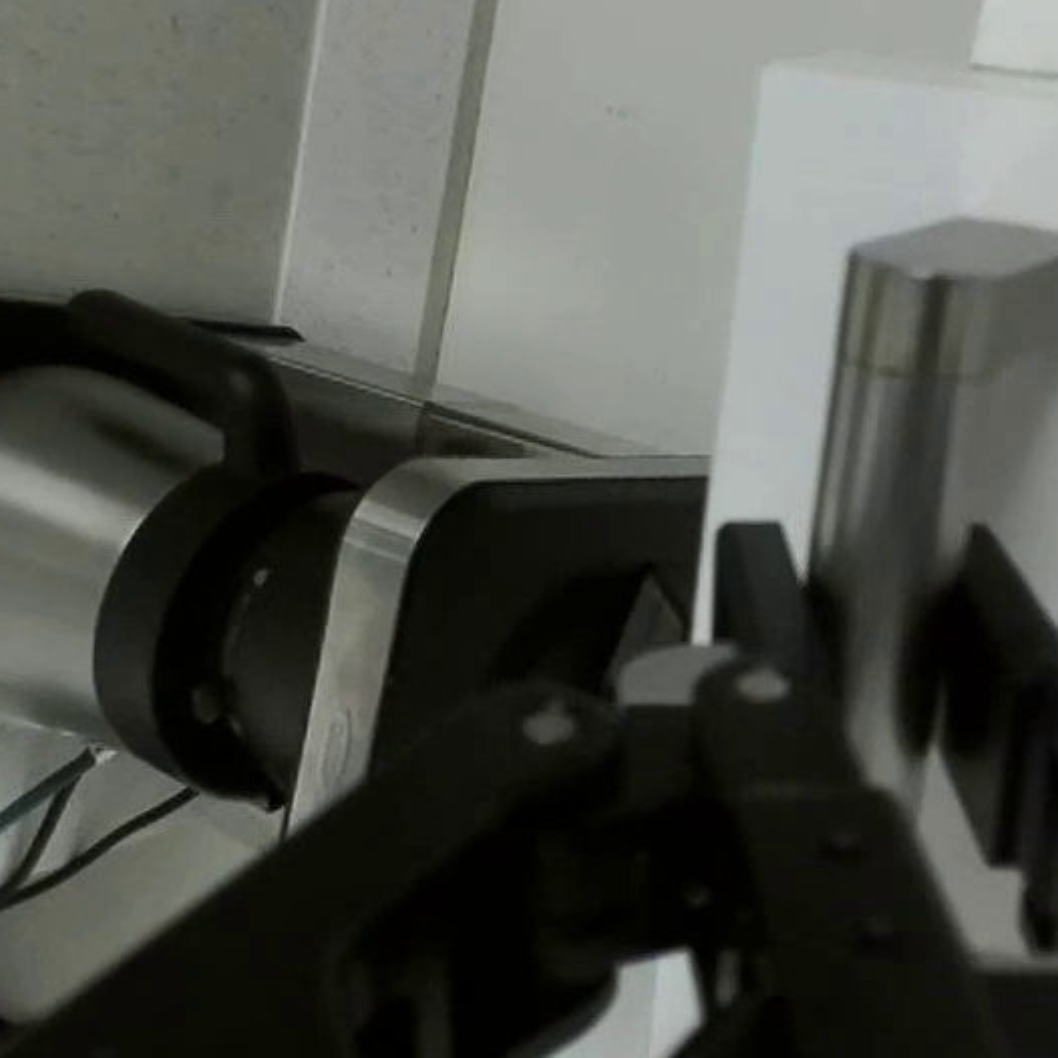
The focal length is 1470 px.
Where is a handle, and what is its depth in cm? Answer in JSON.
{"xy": [226, 387], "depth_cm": 55.8}
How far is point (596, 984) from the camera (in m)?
0.124
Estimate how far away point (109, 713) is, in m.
0.548
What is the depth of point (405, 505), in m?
0.445
